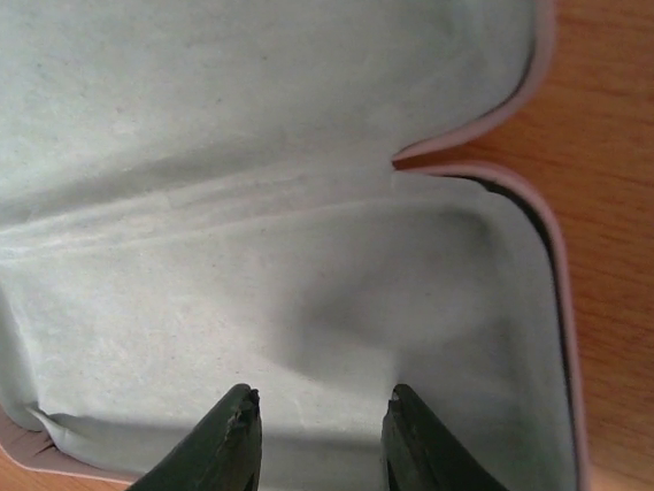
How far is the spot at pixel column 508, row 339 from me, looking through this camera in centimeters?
About 9 centimetres
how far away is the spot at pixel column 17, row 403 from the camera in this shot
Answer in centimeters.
About 15 centimetres
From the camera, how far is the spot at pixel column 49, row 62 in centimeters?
About 11 centimetres
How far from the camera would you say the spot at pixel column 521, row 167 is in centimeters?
About 8 centimetres
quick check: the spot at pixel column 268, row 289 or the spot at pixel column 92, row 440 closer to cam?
The spot at pixel column 268, row 289
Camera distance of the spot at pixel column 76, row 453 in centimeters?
About 14 centimetres
